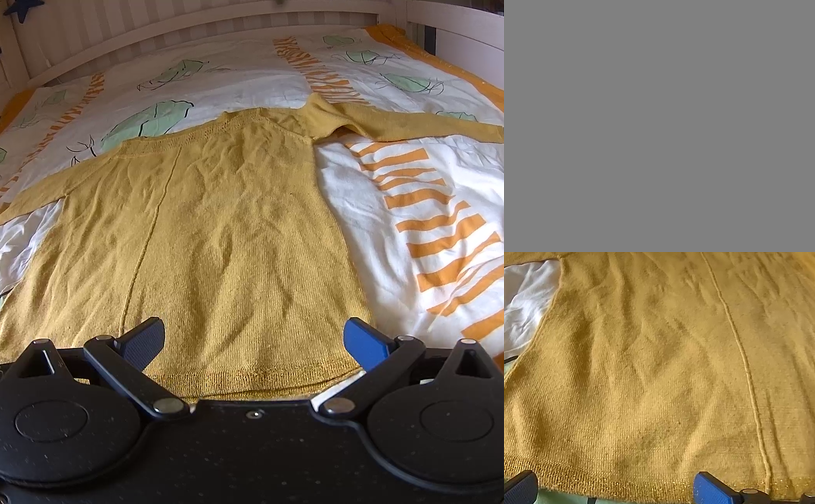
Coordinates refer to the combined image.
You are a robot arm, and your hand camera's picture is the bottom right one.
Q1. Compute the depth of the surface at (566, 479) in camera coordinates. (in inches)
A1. 7.1 in, roughly.

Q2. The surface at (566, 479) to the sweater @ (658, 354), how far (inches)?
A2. Looks like 5.9 in.

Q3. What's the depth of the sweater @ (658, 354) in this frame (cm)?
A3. Maybe 28.2 cm.

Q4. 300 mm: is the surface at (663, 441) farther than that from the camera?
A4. No.

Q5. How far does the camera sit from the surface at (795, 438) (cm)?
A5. 24.0 cm, roughly.

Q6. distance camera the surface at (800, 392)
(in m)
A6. I'd say 0.274 m.

